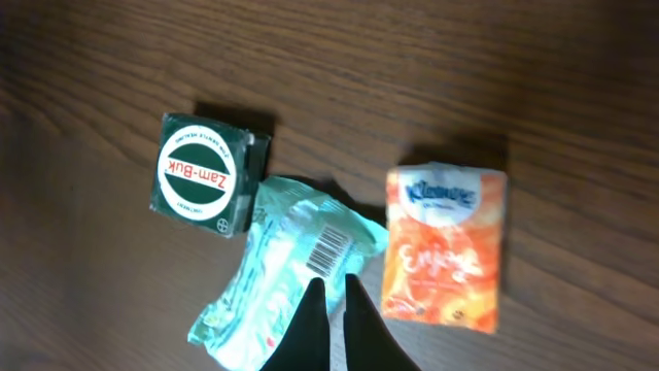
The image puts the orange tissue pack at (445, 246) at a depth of six inches.
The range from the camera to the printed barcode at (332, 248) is seven inches.
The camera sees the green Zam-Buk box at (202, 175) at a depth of eight inches.
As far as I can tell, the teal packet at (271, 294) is seven inches from the camera.
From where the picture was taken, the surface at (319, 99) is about eight inches away.
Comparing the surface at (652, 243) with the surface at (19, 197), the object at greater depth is the surface at (19, 197).
